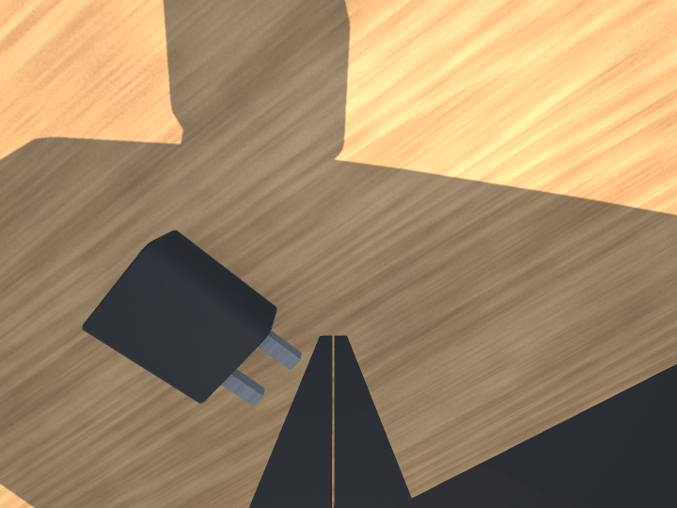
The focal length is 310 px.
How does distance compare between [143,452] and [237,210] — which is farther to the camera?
[143,452]

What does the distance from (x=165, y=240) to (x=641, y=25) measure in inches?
6.52

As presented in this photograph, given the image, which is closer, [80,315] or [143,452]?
[80,315]

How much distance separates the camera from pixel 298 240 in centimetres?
11.6

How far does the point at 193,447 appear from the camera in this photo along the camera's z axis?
0.144 m

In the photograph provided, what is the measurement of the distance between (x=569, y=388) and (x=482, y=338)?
5.2 cm

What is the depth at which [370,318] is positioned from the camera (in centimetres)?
12.7

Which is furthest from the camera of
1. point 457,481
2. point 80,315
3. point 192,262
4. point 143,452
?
point 457,481

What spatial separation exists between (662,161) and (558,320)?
68mm

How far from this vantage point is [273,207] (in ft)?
0.367

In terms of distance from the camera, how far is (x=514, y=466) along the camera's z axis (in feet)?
3.934

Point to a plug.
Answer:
(188, 321)

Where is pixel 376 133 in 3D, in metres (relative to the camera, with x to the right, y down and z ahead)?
(0.013, -0.041, 0.106)

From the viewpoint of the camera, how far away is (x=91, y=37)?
94 mm

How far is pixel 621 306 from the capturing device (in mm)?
130

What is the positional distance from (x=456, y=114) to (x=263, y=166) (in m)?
0.067

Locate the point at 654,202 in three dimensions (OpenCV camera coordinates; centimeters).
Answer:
(11.8, -1.9, 11.7)

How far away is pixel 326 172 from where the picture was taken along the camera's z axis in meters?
0.109
